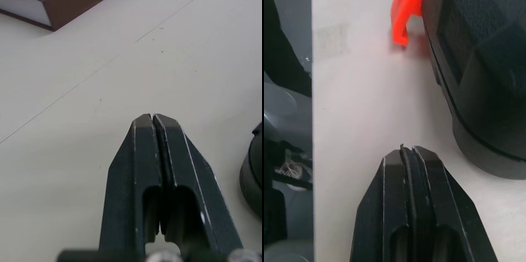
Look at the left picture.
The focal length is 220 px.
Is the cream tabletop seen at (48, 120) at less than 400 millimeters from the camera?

yes

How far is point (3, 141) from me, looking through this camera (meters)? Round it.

roughly 0.19 meters

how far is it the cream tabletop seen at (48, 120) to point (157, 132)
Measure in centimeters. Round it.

roughly 15 centimeters

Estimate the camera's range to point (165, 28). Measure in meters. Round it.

roughly 0.28 meters

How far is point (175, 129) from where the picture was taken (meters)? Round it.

roughly 0.07 meters

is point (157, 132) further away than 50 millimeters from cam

yes

